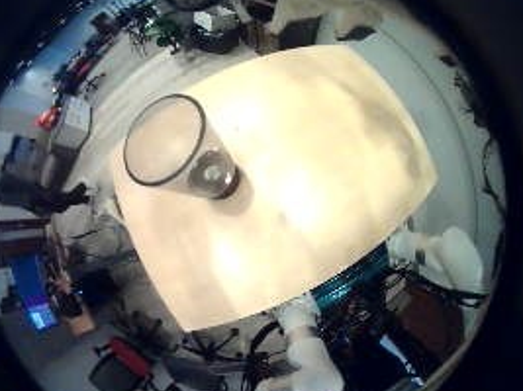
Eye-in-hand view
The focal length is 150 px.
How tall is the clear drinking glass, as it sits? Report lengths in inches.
It stands 10 inches high.

